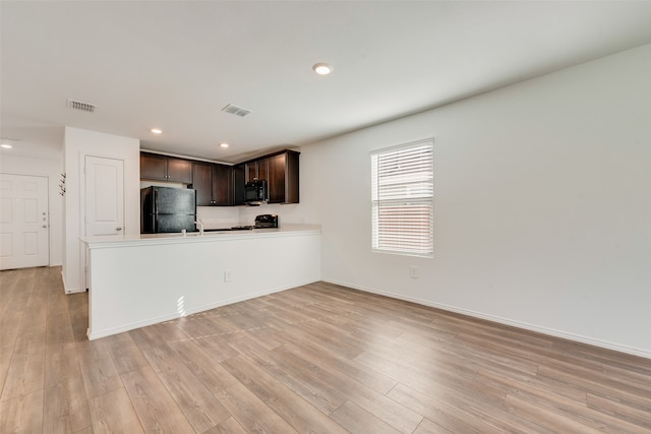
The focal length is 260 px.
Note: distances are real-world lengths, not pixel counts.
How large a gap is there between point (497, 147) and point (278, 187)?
140 inches

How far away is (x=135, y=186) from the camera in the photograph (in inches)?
174

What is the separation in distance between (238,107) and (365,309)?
293 cm

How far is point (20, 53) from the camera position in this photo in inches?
80.8

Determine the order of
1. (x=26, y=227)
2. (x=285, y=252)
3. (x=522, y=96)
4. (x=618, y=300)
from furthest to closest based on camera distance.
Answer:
1. (x=26, y=227)
2. (x=285, y=252)
3. (x=522, y=96)
4. (x=618, y=300)

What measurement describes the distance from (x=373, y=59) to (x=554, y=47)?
1.43m

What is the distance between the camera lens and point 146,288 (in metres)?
2.80

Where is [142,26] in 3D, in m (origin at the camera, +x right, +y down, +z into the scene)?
(-1.27, -1.32, 1.80)

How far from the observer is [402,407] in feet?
5.14

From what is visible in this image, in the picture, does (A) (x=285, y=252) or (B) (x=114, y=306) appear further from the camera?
(A) (x=285, y=252)

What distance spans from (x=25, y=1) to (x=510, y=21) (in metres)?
3.12

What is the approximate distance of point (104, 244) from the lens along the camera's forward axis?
2.53 meters

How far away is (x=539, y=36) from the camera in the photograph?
6.34ft

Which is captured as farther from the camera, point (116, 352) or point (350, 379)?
point (116, 352)

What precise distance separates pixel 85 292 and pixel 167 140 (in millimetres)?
2709

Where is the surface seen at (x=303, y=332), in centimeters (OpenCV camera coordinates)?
(-22, 116, 258)

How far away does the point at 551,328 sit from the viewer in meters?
2.45

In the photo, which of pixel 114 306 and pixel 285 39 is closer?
pixel 285 39

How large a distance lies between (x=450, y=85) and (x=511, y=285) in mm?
2148

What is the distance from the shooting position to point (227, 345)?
2.34m

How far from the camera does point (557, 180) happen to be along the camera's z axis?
2.42 meters

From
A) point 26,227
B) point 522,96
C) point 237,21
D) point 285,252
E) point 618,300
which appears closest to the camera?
point 237,21

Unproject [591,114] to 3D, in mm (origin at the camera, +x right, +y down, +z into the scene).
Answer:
(2331, -900, 2264)
